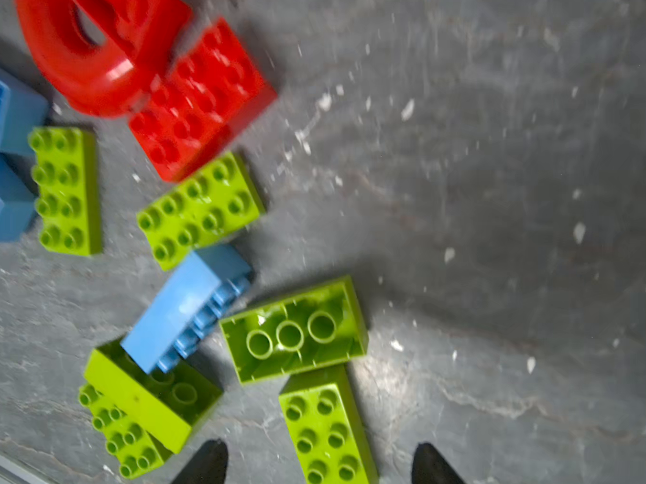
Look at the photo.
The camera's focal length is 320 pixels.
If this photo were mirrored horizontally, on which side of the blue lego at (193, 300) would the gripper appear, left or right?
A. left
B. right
A. left

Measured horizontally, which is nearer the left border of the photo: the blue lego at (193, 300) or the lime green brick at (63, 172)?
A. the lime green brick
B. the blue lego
A. the lime green brick

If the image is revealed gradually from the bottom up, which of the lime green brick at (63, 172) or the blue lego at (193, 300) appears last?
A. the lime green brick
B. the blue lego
A. the lime green brick

